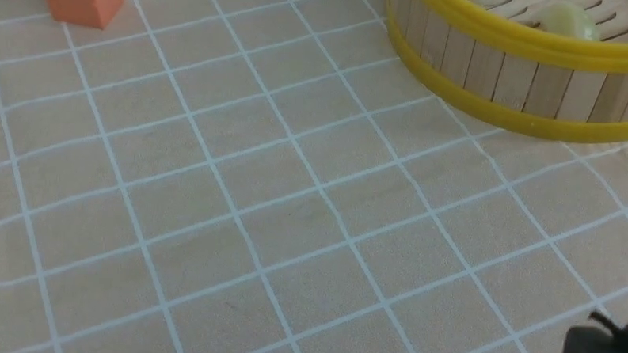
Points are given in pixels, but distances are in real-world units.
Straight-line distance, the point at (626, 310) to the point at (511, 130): 4.8 inches.
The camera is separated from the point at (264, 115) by 16.4 inches.
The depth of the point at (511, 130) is 16.2 inches.
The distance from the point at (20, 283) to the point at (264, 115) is 6.3 inches.
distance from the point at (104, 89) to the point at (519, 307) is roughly 10.4 inches
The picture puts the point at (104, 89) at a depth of 16.8 inches.
